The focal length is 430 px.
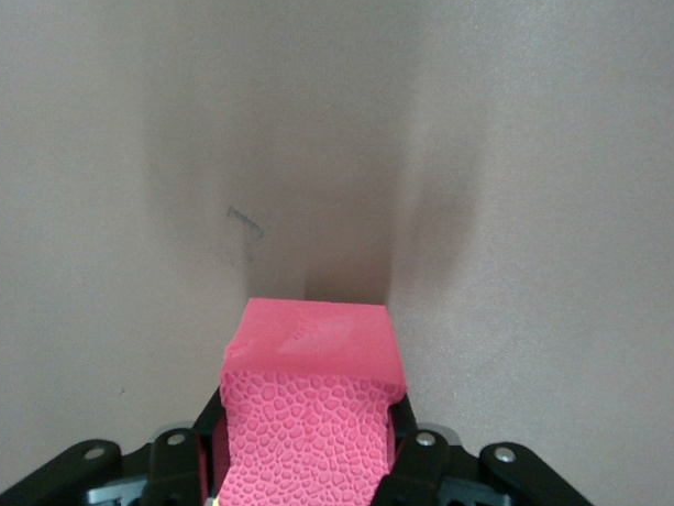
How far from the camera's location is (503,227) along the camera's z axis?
0.178 meters

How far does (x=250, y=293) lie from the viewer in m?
0.204

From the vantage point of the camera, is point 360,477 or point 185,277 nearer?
point 360,477

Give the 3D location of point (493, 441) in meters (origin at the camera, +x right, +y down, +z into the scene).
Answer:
(0.074, 0.089, 0.199)

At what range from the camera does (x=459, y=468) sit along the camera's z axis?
0.110 meters

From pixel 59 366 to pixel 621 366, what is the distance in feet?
0.919

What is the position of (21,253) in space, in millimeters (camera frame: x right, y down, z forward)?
(-164, 0, 220)

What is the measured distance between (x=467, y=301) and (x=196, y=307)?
12.9cm

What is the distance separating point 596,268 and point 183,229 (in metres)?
0.184

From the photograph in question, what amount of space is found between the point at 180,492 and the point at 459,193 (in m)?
0.144

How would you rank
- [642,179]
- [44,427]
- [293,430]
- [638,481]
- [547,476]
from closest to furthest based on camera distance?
[547,476] < [293,430] < [642,179] < [638,481] < [44,427]

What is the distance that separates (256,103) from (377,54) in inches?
2.16

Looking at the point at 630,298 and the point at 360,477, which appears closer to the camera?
the point at 360,477

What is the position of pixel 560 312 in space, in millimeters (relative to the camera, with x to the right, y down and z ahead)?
(96, 26, 181)

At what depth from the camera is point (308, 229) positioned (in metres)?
0.192

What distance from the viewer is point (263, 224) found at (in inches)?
7.69

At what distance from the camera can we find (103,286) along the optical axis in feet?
0.710

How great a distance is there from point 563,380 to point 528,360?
0.018 metres

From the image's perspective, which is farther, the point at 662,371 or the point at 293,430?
the point at 662,371

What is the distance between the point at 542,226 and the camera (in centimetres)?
17.6

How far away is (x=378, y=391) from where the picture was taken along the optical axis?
0.436ft

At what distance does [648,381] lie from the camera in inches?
7.11

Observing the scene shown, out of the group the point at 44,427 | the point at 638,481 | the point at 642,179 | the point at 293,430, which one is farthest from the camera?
the point at 44,427
